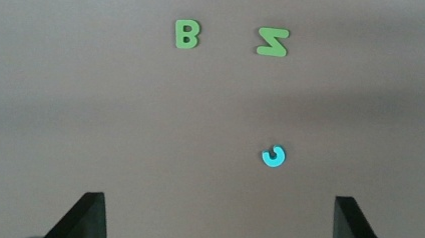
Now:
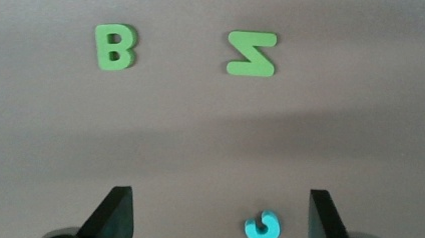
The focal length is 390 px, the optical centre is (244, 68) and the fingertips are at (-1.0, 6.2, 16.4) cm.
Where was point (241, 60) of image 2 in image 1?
[266, 46]
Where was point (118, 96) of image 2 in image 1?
[186, 65]
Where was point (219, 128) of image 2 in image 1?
[248, 88]
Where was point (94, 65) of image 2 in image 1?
[173, 45]
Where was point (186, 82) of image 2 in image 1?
[230, 58]
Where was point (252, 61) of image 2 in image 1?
[272, 46]
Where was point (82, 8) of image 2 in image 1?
[167, 9]
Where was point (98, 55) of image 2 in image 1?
[176, 39]
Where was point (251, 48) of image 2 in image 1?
[272, 38]
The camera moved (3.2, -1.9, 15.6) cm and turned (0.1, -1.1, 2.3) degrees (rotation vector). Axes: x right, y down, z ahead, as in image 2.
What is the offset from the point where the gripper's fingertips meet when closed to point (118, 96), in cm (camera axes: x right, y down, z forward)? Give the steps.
Same point in image 1: (186, 65)
Lens distortion: small
Corrected for the turn = (186, 65) rotated by (-0.1, 1.1, -2.3) degrees = (194, 68)
Disparity in x = 194 - 118 = 76 px
Pixels from centre = 194 - 244 = -50 px
Depth = (focal length * move right - pixels from centre * move ahead) / disparity = (390 * 3.2 - (-50) * 15.6) / 76 = (1248 - (-780)) / 76 = 2028 / 76 = 26.7 cm
Right of the camera = (x - centre x) * depth / focal length = (118 - 244) * 26.7 / 390 = -8.6 cm
Down from the camera = (y - centre y) * depth / focal length = (96 - 68) * 26.7 / 390 = 1.9 cm
From the fingertips = (right, down, depth) - fingertips = (-8.6, 1.9, 26.7) - (-1.0, 6.2, 16.4) = (-7.6, -4.3, 10.3) cm
Between the fingers? no
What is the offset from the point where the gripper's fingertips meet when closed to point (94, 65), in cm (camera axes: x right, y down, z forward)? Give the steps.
Same point in image 1: (173, 45)
Lens distortion: small
Corrected for the turn = (173, 45) rotated by (-0.1, 1.1, -2.3) degrees = (180, 48)
Disparity in x = 180 - 94 = 86 px
Pixels from centre = 180 - 244 = -64 px
Depth = (focal length * move right - pixels from centre * move ahead) / disparity = (390 * 3.2 - (-64) * 15.6) / 86 = (1248 - (-998.4)) / 86 = 2246.4 / 86 = 26.1 cm
Right of the camera = (x - centre x) * depth / focal length = (94 - 244) * 26.1 / 390 = -10.0 cm
Down from the camera = (y - centre y) * depth / focal length = (65 - 68) * 26.1 / 390 = -0.2 cm
From the fingertips = (right, down, depth) - fingertips = (-10.0, -0.2, 26.1) - (-1.0, 6.2, 16.4) = (-9.0, -6.4, 9.7) cm
Between the fingers? no
